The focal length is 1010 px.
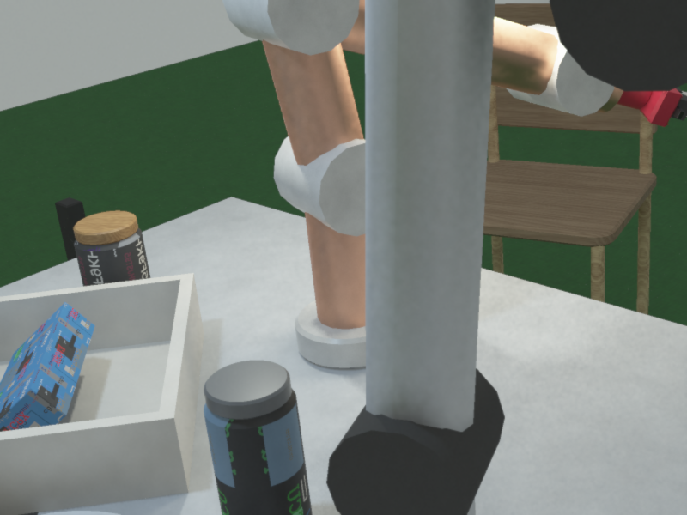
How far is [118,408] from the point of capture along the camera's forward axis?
1.000m

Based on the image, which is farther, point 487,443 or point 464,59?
point 487,443

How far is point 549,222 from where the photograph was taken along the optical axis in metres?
2.148

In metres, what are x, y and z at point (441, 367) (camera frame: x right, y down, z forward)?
(0.057, 0.064, 0.588)

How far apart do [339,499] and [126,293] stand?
53.6cm

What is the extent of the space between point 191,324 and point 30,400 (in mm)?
199

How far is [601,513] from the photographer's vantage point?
78.8 cm

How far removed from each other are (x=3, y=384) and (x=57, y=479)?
0.181 metres

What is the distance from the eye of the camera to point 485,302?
1144 millimetres

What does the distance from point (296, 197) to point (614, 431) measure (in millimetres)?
373

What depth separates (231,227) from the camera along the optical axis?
4.737 ft

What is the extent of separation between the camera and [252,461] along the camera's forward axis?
2.415ft

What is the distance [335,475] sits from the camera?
0.624 m

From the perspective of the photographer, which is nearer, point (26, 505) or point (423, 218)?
point (423, 218)

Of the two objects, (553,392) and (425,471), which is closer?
(425,471)

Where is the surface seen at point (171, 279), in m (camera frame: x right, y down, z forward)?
(-0.188, 0.024, 1.102)

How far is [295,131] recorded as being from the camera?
3.158 feet
